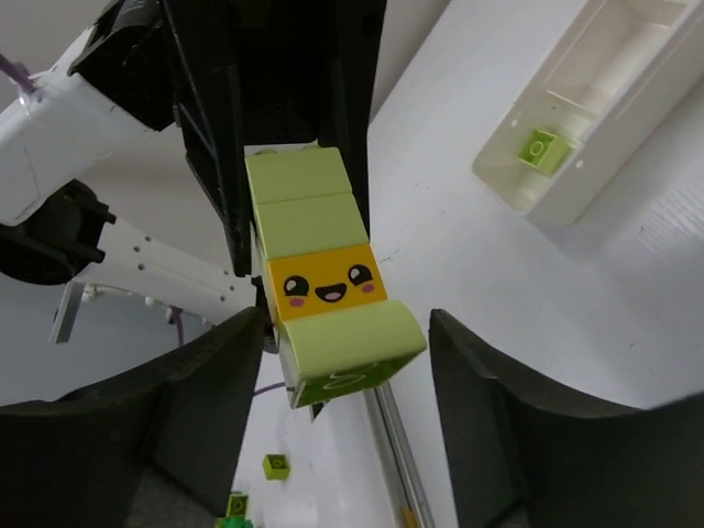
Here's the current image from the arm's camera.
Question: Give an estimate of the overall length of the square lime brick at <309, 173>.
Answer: 3.1 cm

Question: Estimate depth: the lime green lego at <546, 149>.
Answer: 38.9 cm

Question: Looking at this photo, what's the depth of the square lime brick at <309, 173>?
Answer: 13.9 cm

